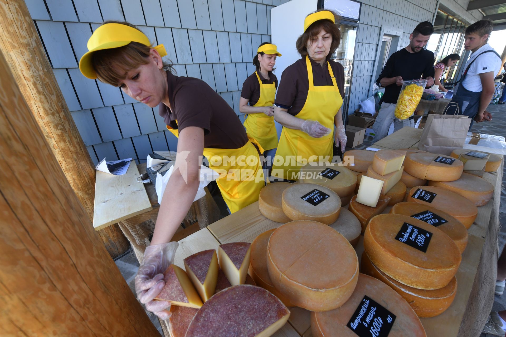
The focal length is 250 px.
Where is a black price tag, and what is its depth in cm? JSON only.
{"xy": [414, 237], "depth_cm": 68.9}
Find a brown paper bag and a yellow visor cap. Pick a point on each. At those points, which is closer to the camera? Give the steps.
Brown paper bag: at (444, 132), depth: about 135.3 cm
Yellow visor cap: at (112, 41), depth: about 76.9 cm
Depths: 76.9 < 135.3
Closer: yellow visor cap
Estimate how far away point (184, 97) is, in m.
0.904
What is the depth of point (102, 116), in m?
1.944
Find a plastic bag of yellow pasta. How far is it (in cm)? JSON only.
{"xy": [409, 98], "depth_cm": 211.9}
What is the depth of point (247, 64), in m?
2.759
